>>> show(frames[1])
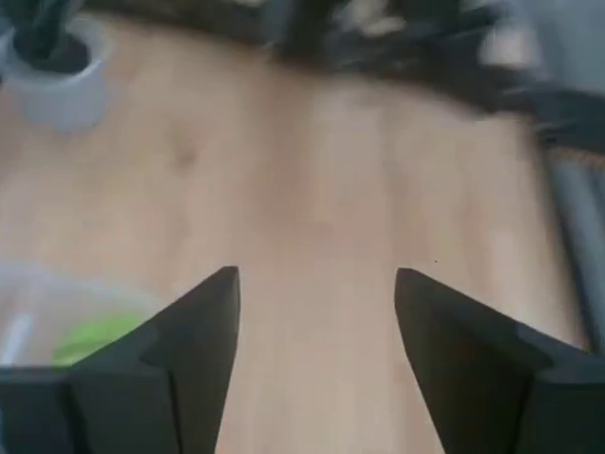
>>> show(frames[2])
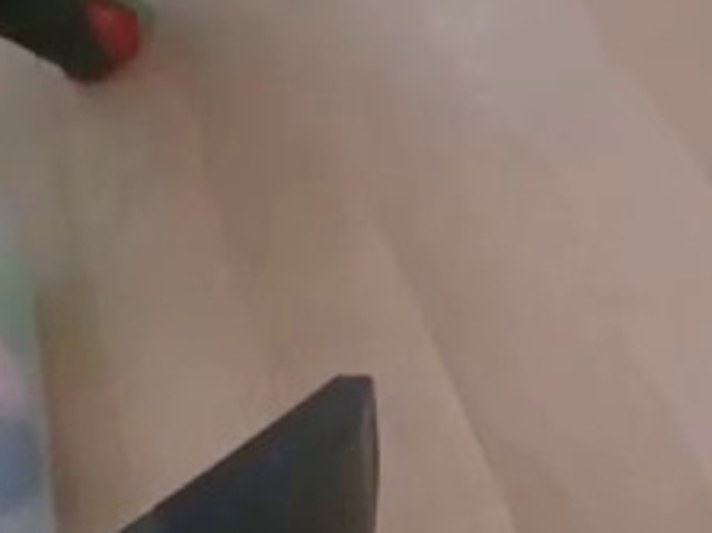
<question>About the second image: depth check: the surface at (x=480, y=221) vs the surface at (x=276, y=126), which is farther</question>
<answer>The surface at (x=276, y=126)</answer>
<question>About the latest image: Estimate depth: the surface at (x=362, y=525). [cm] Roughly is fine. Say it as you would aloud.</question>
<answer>Ten centimetres</answer>
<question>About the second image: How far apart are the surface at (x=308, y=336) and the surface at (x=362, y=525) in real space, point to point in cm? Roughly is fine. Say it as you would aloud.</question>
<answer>Twenty-two centimetres</answer>
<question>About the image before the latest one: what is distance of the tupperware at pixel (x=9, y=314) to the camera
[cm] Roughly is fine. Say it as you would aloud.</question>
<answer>Thirty-four centimetres</answer>
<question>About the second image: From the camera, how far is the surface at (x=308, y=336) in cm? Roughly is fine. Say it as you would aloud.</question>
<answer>Thirty-one centimetres</answer>
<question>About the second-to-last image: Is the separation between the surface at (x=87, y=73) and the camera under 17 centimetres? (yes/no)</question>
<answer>No</answer>
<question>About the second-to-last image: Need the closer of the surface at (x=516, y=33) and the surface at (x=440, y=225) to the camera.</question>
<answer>The surface at (x=440, y=225)</answer>
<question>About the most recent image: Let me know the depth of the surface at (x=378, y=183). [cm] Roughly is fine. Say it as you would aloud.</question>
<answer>Thirty-three centimetres</answer>
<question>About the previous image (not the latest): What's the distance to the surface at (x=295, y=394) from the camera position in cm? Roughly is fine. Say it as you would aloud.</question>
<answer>Thirty-eight centimetres</answer>
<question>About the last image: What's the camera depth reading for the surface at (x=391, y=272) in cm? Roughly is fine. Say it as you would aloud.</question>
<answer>Thirty-one centimetres</answer>
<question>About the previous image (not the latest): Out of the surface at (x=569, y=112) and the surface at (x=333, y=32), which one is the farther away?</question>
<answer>The surface at (x=569, y=112)</answer>
